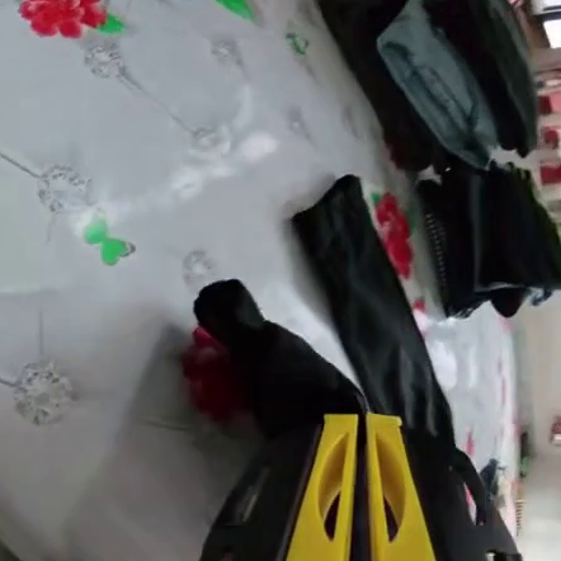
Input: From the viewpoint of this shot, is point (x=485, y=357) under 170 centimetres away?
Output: yes
